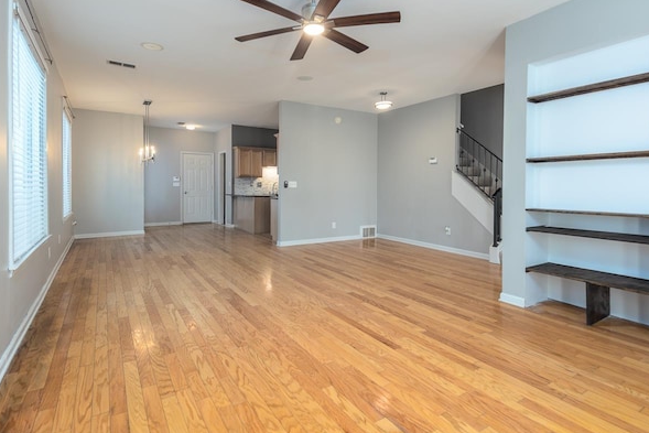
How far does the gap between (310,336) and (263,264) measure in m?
2.56

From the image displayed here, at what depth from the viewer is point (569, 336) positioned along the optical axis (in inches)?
105

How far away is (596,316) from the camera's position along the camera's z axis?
2940 mm

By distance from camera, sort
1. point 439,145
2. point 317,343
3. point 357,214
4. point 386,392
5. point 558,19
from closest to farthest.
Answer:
point 386,392 < point 317,343 < point 558,19 < point 439,145 < point 357,214

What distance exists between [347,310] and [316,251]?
9.66 feet

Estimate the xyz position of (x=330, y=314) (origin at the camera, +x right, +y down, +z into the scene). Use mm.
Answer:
(50, 874, 3125)

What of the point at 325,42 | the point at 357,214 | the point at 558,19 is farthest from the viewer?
the point at 357,214

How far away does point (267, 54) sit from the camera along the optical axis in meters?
4.26

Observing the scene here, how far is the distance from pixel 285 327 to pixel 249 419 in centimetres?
113

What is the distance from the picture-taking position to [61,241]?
5237 mm

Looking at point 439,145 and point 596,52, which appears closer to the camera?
point 596,52

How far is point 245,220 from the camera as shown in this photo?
29.0 ft

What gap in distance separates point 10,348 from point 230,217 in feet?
24.7

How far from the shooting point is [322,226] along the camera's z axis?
7.17 meters

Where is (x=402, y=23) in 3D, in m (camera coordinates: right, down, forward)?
(0.77, -1.90, 3.42)

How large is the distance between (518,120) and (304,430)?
127 inches

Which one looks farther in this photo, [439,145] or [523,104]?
[439,145]

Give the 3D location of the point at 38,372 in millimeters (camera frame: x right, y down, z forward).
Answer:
(-1728, 943, 2130)

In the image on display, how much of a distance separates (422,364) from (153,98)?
21.2 feet

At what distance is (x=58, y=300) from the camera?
3501mm

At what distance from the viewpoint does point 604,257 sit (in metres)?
3.11

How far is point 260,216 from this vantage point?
843 centimetres
